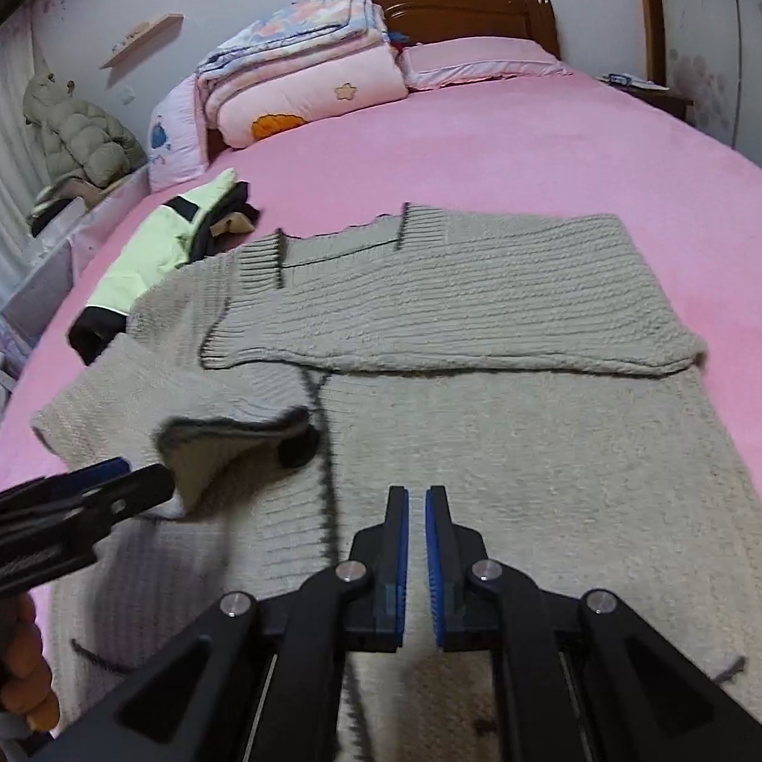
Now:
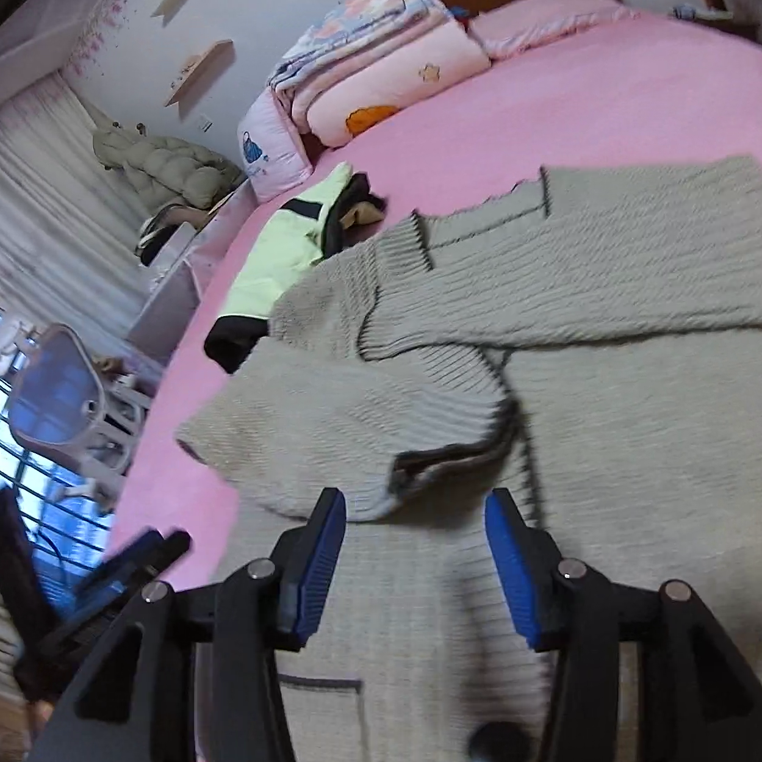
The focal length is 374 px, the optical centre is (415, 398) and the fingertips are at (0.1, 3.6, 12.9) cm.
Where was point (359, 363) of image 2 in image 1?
[199, 370]
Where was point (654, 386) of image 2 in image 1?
[459, 417]
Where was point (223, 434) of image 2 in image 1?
[73, 425]
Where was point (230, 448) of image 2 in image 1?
[77, 440]
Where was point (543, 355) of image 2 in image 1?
[358, 380]
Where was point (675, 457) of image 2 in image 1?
[468, 483]
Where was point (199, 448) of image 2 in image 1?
[50, 437]
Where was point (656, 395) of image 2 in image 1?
[459, 425]
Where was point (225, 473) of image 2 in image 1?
[71, 465]
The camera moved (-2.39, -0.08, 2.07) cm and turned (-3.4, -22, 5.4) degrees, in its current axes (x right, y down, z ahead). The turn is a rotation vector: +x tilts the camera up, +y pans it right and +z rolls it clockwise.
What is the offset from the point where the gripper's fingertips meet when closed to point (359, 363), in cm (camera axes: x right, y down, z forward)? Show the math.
Match in image 1: (199, 370)
Lens distortion: too large to triangulate
Depth by eye ≈ 32.6 cm
Right of the camera = (x - centre x) * depth / focal length = (359 - 415) * 32.6 / 374 = -4.9 cm
Down from the camera = (y - centre y) * depth / focal length = (363 - 398) * 32.6 / 374 = -3.1 cm
Offset = (right, down, depth) - fingertips = (-4.9, -3.1, 32.6) - (0.1, 3.6, 12.9) = (-5.0, -6.7, 19.7) cm
Would closing now pinch that exact spot? no
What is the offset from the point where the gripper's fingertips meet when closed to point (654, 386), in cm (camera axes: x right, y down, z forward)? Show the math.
Match in image 1: (459, 417)
Lens distortion: too large to triangulate
Depth by eye ≈ 16.4 cm
Right of the camera ≈ 12.3 cm
Down from the camera ≈ -0.6 cm
Offset = (right, down, depth) - fingertips = (12.3, -0.6, 16.4) - (0.1, 3.6, 12.9) = (12.2, -4.2, 3.5) cm
Would closing now pinch that exact spot? no
